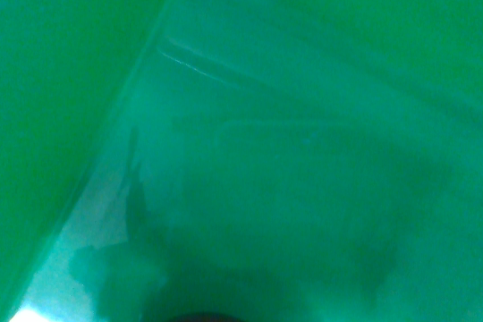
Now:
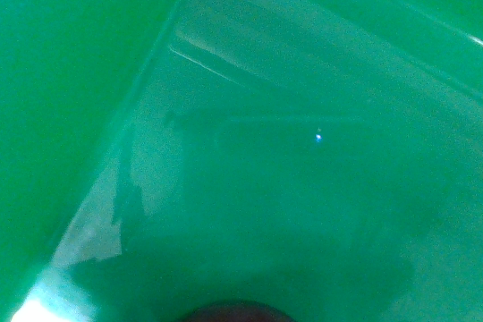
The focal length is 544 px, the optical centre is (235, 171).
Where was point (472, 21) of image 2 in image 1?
[406, 57]
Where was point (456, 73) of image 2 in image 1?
[394, 104]
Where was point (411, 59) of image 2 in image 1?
[354, 92]
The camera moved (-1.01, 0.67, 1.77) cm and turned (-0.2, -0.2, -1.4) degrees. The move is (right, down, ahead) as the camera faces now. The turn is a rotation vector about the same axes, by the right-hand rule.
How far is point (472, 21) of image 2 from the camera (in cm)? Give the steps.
Match in image 1: (406, 57)
Lens distortion: small
Without the rotation = (406, 57) rotated by (0.2, 0.2, 1.4) degrees = (411, 59)
Parallax in x = 411 - 472 = -61 px
Pixels from centre = 411 - 235 = 176 px
Depth = (focal length * move right - pixels from centre * move ahead) / parallax = (544 * (-1.01) - 176 * 1.77) / (-61) = (-549.44 - 311.52) / (-61) = -860.96 / (-61) = 14.1 cm
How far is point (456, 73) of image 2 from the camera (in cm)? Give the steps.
Match in image 1: (394, 104)
Lens distortion: small
Without the rotation = (394, 104) rotated by (0.2, 0.2, 1.4) degrees = (398, 106)
Parallax in x = 398 - 456 = -58 px
Pixels from centre = 398 - 235 = 163 px
Depth = (focal length * move right - pixels from centre * move ahead) / parallax = (544 * (-1.01) - 163 * 1.77) / (-58) = (-549.44 - 288.51) / (-58) = -837.95 / (-58) = 14.4 cm
